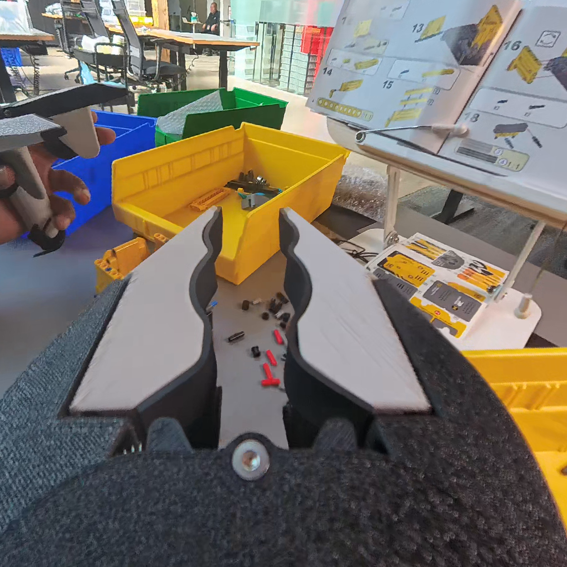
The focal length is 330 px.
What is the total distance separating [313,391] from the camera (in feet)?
0.25

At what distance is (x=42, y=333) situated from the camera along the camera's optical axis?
12.17 inches

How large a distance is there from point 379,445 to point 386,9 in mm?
422

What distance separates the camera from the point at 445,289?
1.351ft

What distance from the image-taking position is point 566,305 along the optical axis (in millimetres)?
439

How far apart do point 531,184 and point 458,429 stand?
27.5cm

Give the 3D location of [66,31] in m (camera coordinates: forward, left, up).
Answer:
(3.774, 2.879, 3.351)

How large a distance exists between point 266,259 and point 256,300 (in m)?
0.08

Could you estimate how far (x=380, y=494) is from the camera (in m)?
0.05

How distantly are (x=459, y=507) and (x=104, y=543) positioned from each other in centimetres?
4.8

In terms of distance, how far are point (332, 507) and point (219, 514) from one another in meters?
0.02

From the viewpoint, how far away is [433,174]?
0.32m

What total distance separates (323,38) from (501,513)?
5.48 meters

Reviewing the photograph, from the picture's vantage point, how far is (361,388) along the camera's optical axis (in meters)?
0.07

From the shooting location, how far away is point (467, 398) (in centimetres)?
7.2

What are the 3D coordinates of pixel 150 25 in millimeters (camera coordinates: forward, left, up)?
(4316, 1977, 3840)

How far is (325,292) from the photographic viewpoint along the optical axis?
92 mm

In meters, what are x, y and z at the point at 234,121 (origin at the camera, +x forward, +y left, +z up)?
(0.671, 0.107, 0.355)
